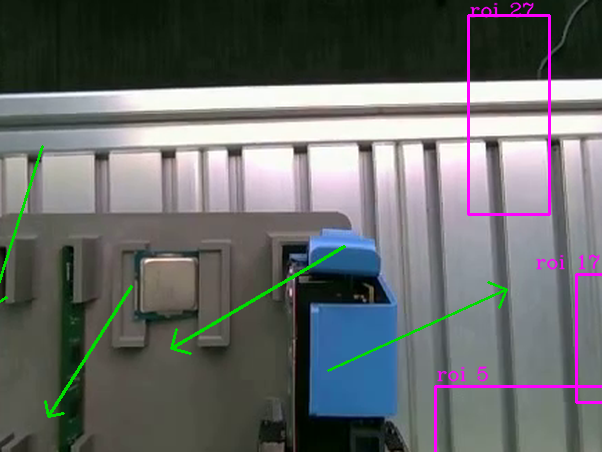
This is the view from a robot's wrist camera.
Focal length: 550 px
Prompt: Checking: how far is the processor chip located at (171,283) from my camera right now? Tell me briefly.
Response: About 306 millimetres from the camera.

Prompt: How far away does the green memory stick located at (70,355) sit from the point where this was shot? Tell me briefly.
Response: The depth is 295 millimetres.

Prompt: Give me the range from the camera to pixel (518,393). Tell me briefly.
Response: 332 millimetres or so.

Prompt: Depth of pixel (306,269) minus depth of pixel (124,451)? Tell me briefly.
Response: Something like -160 millimetres.

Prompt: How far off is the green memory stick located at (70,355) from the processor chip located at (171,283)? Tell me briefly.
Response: The distance is about 65 millimetres.

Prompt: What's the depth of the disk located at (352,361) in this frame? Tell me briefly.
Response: Around 128 millimetres.

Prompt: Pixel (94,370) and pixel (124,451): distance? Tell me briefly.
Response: About 48 millimetres apart.

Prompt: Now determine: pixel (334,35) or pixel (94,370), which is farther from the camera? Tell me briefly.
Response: The more distant is pixel (334,35).

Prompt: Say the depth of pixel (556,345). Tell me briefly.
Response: Roughly 335 millimetres from the viewpoint.

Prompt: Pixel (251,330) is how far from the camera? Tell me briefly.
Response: Roughly 316 millimetres from the viewpoint.

